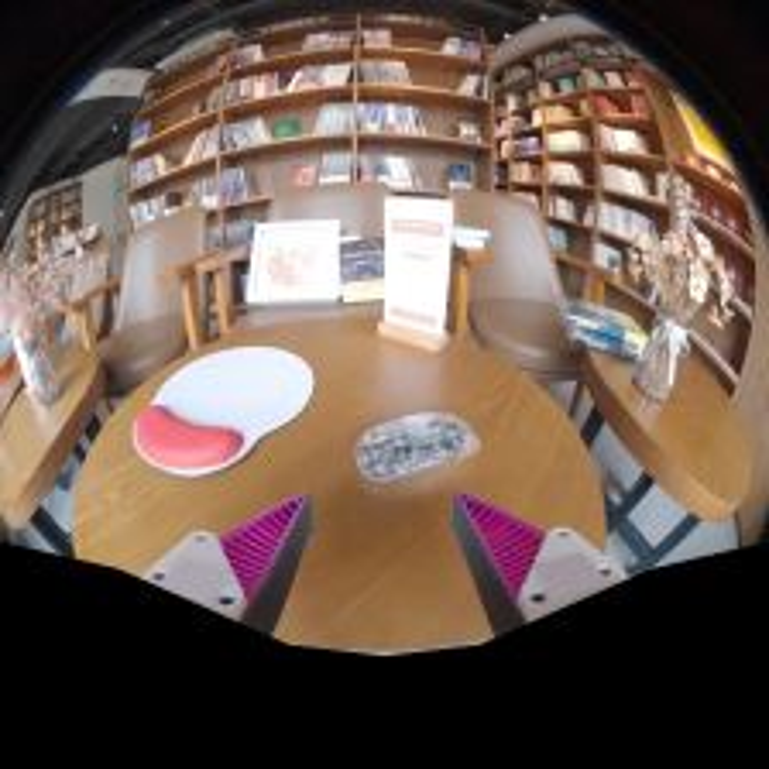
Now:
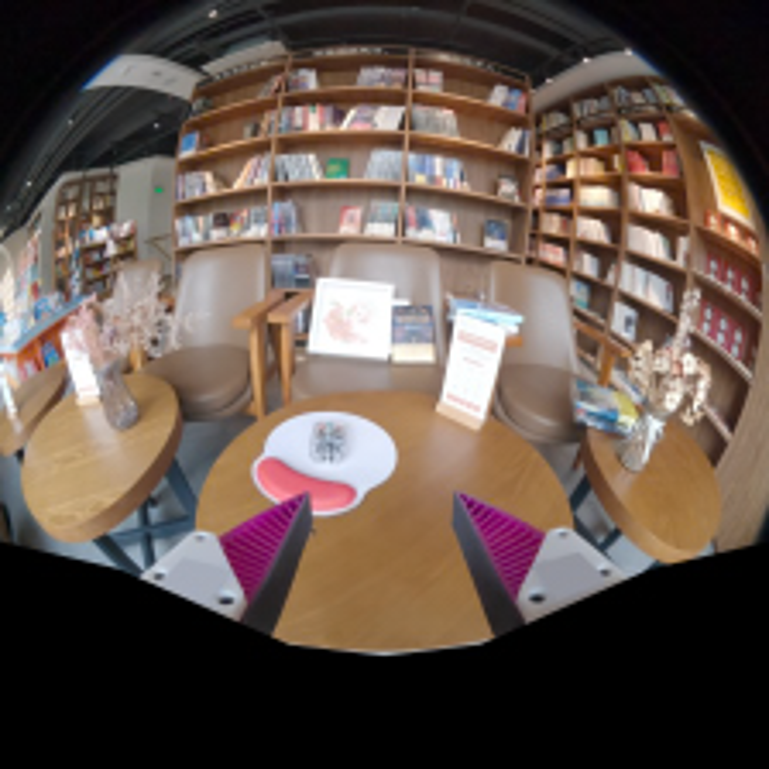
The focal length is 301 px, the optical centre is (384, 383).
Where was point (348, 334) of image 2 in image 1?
[292, 279]
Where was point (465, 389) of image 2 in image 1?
[412, 298]
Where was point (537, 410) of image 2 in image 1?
[520, 340]
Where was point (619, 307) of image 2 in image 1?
[601, 248]
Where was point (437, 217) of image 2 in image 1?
[394, 164]
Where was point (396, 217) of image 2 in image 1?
[350, 168]
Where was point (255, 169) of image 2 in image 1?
[204, 143]
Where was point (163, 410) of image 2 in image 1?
[82, 378]
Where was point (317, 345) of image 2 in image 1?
[258, 294]
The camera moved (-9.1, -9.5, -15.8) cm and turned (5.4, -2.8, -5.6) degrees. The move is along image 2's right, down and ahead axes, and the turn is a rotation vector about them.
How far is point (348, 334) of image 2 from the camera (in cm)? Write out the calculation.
Match in image 1: (292, 279)
Lens distortion: too large to triangulate
Depth by eye: about 109.3 cm
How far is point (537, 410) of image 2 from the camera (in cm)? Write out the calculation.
Match in image 1: (520, 340)
Lens distortion: too large to triangulate
Depth by eye: about 86.4 cm
